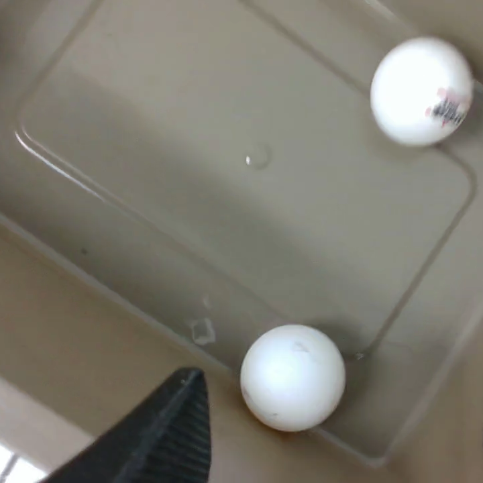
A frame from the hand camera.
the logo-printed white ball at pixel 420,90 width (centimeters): 4.1
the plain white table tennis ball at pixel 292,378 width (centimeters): 4.0
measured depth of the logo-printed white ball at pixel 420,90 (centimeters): 23.1
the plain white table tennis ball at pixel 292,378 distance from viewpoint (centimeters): 21.8
